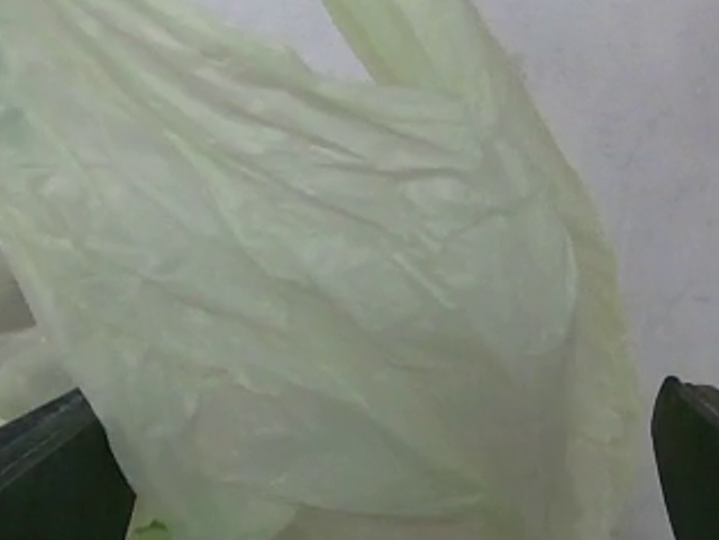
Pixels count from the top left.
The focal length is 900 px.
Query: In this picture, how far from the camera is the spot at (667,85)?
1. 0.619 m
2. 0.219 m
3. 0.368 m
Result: 3. 0.368 m
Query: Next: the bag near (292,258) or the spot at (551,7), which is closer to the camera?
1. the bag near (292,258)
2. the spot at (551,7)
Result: 1. the bag near (292,258)
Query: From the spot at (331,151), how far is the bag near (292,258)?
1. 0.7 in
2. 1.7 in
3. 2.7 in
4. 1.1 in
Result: 1. 0.7 in
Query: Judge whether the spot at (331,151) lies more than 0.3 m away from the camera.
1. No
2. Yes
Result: 1. No
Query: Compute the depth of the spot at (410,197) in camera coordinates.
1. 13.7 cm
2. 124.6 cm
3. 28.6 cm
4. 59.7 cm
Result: 1. 13.7 cm
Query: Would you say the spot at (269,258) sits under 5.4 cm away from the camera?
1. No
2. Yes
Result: 1. No
